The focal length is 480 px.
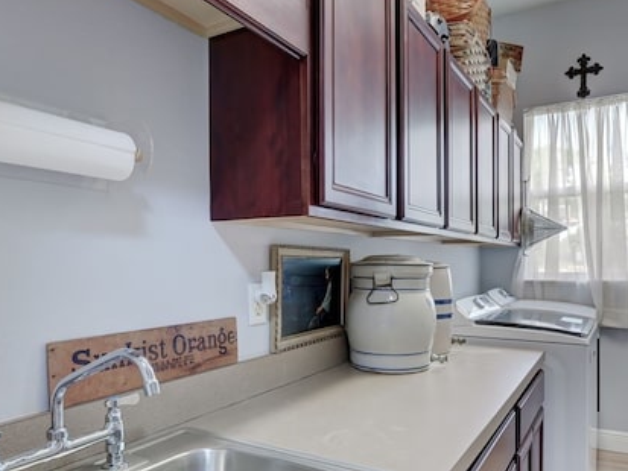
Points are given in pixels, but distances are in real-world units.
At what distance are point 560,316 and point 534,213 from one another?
900 millimetres

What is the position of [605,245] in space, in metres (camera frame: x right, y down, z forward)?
(1.89, 0.06, 2.99)

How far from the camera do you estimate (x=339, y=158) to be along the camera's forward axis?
112 cm

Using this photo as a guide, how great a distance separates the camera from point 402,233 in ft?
5.75

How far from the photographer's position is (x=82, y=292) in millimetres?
949

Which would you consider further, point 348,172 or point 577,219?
point 577,219

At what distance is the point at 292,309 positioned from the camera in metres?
1.48

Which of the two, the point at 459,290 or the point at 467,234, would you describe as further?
the point at 459,290

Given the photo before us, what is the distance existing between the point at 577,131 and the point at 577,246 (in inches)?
30.1

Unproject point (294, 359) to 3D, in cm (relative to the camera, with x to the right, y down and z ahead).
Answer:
(-6, 38, 146)

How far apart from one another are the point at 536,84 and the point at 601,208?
100 cm

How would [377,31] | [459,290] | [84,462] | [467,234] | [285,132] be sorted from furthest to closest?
1. [459,290]
2. [467,234]
3. [377,31]
4. [285,132]
5. [84,462]

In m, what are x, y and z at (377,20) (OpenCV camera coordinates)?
(0.18, -0.58, 1.33)

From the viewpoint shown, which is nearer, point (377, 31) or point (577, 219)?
point (377, 31)

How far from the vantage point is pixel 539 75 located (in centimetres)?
335

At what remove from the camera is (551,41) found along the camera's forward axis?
10.9 ft

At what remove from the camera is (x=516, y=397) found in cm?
141

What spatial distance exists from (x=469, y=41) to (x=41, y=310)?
1.86 m

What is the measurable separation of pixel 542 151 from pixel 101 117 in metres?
3.03

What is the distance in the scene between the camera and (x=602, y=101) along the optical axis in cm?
305

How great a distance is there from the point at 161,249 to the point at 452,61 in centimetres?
128

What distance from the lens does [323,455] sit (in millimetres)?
913

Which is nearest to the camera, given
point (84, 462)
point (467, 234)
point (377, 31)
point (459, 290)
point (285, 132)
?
point (84, 462)
